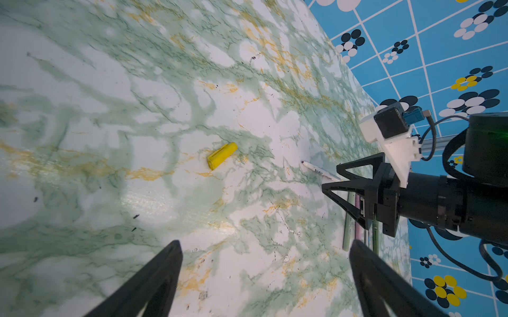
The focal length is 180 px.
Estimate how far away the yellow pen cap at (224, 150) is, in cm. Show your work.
Real size ~ 4.1 cm
Edge pixels: (208, 165), (234, 142)
Size in pixels = sqrt((234 - 208)**2 + (165 - 142)**2) = 35 px
Depth = focal length * real size / size in pixels = 180 * 4.1 / 35 = 21.1 cm
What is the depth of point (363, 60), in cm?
54.3
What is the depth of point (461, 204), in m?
0.195
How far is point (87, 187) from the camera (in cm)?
13.9
